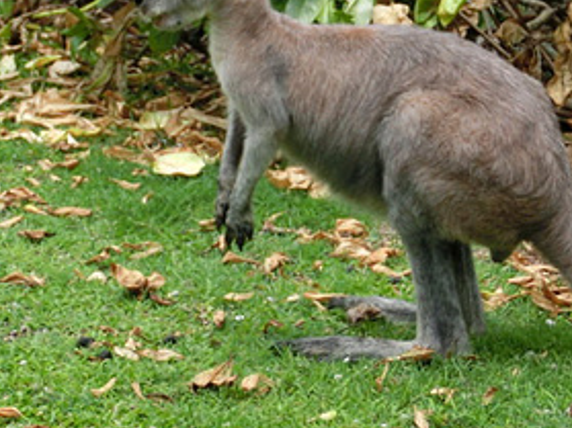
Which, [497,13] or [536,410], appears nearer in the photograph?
[536,410]

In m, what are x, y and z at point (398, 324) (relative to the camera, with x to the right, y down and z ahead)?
(0.40, 0.39, 5.29)

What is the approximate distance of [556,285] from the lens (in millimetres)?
5691

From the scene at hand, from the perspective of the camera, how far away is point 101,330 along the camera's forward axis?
5.00m

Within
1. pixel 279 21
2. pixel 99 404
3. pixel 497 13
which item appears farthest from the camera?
pixel 497 13

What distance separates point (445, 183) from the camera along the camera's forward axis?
458 cm

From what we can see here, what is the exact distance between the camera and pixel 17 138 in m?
7.03

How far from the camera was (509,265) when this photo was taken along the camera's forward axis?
5991 millimetres

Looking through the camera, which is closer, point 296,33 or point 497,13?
point 296,33

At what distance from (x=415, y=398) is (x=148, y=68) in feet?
12.2

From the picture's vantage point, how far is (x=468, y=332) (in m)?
5.04

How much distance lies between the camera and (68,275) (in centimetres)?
545

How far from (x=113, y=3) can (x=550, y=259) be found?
149 inches

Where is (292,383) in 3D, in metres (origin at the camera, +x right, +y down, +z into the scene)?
(0.02, 0.54, 4.67)

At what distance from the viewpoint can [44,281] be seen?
5353mm

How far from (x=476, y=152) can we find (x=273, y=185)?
2.23 metres

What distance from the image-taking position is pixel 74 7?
7.85 metres

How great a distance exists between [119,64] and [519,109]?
3.20 m

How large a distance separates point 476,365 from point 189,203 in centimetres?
194

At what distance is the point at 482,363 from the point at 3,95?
3.65m

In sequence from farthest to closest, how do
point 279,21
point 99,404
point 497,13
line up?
point 497,13 > point 279,21 > point 99,404

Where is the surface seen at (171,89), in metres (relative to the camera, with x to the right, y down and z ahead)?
(-0.61, -0.66, 7.70)

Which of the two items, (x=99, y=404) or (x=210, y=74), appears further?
(x=210, y=74)
